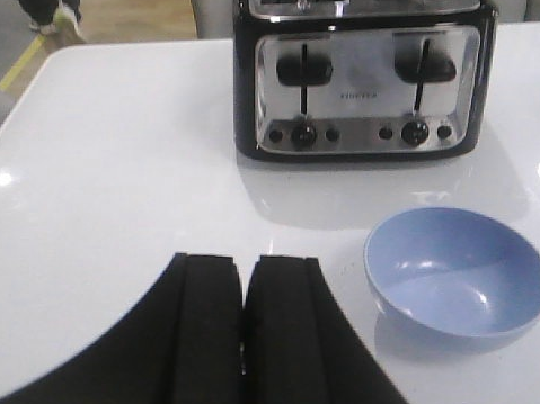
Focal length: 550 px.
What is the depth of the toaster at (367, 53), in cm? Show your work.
Physical size ≈ 24.5 cm
Edge pixels: (235, 55), (492, 52)
Size in the image = √((492 - 235)² + (55 - 52)²) = 257 px
Depth = focal length · physical size / size in the image = 550 · 24.5 / 257 = 52.4 cm
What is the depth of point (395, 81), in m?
0.550
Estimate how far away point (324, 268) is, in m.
0.500
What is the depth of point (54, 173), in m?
0.640
